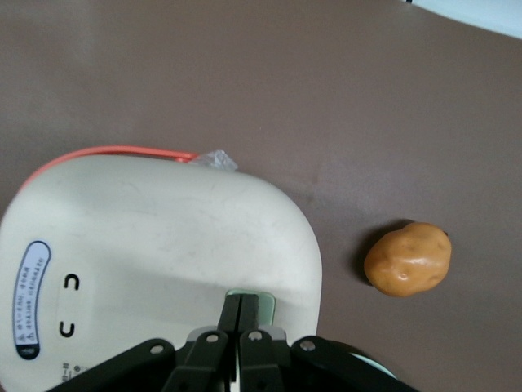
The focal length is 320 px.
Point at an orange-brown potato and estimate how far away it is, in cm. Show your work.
Pixel: (408, 258)
Opposite edges: (368, 279), (450, 242)
Span in pixels = √((450 - 368)² + (279 - 242)²) = 90 px
Actual span ≈ 8.9 cm
Distance from the camera = focal length × actual span / span in pixels = 320 × 8.9 / 90 = 31.6 cm
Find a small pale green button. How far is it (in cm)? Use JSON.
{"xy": [266, 309], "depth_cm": 16.4}
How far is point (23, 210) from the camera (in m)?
0.165
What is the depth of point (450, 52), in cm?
35.0
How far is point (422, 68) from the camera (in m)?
0.350
